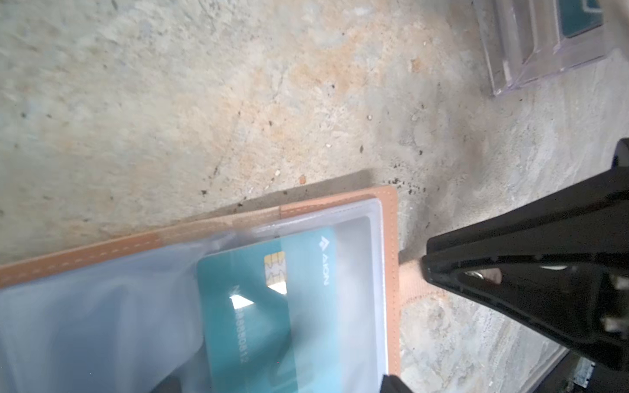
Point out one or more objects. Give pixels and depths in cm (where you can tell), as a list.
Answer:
- teal credit card (274, 329): 11.5 cm
- tan-pink card holder (14, 271): 6.7 cm
- clear acrylic card stand (527, 28)

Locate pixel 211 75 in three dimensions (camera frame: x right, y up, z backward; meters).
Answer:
(-0.036, 0.038, -0.098)

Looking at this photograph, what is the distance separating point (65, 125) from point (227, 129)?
4.7 cm

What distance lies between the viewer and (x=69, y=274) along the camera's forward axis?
0.241 feet

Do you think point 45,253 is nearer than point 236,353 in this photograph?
Yes

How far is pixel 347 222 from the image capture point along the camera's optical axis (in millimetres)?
137

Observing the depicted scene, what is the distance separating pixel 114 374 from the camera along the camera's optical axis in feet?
0.264

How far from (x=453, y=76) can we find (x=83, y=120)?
0.186 meters

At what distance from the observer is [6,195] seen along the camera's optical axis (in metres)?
0.066

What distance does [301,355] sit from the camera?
0.123 metres

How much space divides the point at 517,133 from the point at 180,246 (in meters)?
0.253

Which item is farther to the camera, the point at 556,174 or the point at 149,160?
the point at 556,174

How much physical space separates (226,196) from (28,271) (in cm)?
5.9

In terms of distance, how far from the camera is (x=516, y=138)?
0.794 feet

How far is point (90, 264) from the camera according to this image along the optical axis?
0.077m

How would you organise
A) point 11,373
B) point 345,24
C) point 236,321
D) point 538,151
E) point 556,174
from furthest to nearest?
point 556,174 → point 538,151 → point 345,24 → point 236,321 → point 11,373

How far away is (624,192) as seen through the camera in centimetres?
13.2

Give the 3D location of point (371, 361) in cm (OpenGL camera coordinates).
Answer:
(2.9, -8.1, -15.0)
